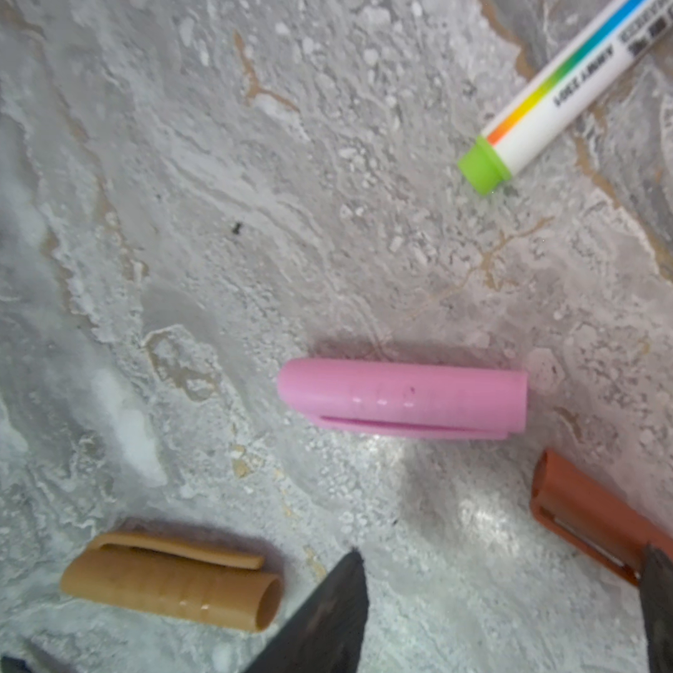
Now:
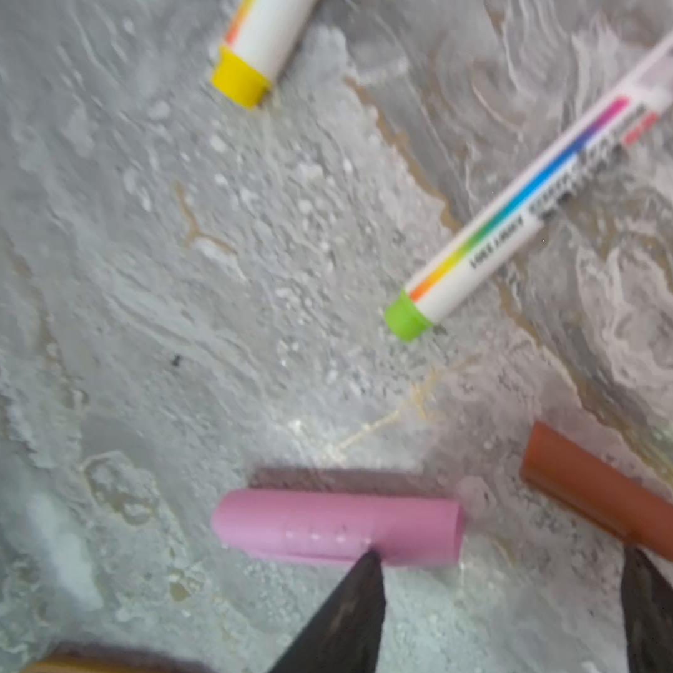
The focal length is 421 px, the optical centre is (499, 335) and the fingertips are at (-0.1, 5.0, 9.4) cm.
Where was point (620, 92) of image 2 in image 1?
out of view
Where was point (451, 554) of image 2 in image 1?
[519, 426]
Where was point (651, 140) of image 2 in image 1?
out of view
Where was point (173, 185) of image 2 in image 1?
[232, 36]
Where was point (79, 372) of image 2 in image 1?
[139, 242]
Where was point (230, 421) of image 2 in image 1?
[292, 291]
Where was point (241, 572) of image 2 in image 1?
[303, 448]
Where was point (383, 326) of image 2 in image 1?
[450, 187]
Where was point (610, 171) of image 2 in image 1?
out of view
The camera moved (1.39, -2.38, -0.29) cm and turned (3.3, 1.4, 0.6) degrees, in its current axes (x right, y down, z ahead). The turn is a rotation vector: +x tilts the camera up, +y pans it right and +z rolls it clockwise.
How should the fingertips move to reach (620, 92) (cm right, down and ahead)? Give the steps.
Match in image 1: out of view, so can't triangulate
Depth by eye ≈ 8.2 cm
Right of the camera ≈ 2.3 cm
Down from the camera ≈ -4.4 cm
Offset = (right, down, depth) - fingertips = (2.3, -4.4, 8.2) - (-0.1, 5.0, 9.4) = (2.4, -9.4, -1.2) cm
Would closing now pinch that exact spot? no
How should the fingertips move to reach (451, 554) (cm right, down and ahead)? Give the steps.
Match in image 1: (519, 426)
Lens distortion: small
Corrected for the turn = (519, 426) rotated by (-3.3, -1.4, -0.6) degrees = (510, 451)
Shift in y = 451 - 554 = -103 px
Pixels from centre = 451 - 335 = 116 px
Depth = (focal length * move down - pixels from centre * move ahead) / shift = (421 * (-2.38) - 116 * (-0.29)) / (-103) = (-1001.98 - (-33.64)) / (-103) = -968.34 / (-103) = 9.4 cm
Right of the camera ≈ -1.1 cm
Down from the camera ≈ 4.6 cm
Offset = (right, down, depth) - fingertips = (-1.1, 4.6, 9.4) - (-0.1, 5.0, 9.4) = (-1.0, -0.4, 0.0) cm
Would closing now pinch that exact spot? yes
